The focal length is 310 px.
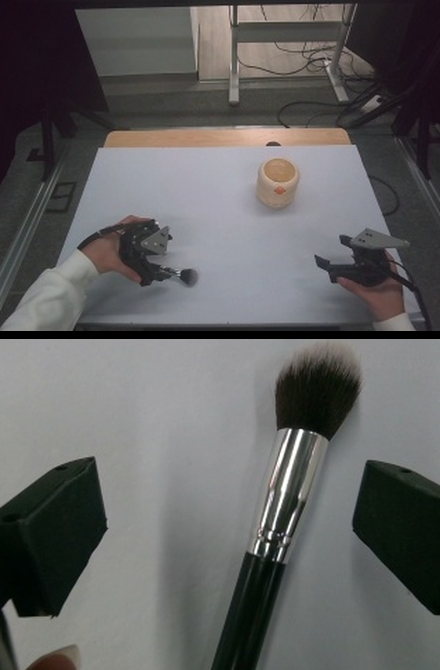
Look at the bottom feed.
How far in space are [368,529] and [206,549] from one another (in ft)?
0.219

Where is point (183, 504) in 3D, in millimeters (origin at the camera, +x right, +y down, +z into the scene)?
(-17, 0, 137)

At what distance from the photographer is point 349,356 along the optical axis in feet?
0.454

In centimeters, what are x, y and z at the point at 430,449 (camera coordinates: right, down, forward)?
(9.1, -2.4, 13.3)

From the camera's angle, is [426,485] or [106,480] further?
[106,480]

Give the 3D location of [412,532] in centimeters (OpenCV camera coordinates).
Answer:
(4.9, 0.7, 7.8)

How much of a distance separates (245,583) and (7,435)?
0.441 ft

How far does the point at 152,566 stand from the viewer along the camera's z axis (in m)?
0.136

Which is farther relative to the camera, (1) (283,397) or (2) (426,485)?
(1) (283,397)

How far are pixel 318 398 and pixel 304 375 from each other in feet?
0.039

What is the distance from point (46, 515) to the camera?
7.0cm

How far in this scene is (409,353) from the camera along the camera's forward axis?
0.452 feet

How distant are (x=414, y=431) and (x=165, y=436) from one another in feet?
0.362

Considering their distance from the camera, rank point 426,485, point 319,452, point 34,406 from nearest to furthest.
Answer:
1. point 426,485
2. point 319,452
3. point 34,406

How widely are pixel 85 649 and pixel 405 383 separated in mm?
185

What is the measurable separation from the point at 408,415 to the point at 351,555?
6.6cm

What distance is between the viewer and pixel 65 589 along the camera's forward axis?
77 mm

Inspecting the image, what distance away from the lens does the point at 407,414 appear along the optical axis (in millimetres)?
135

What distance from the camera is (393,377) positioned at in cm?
13.7

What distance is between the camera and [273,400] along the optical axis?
0.140m

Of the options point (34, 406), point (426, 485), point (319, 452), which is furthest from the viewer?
point (34, 406)

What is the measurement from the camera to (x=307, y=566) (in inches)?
5.16

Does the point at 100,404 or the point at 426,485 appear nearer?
the point at 426,485
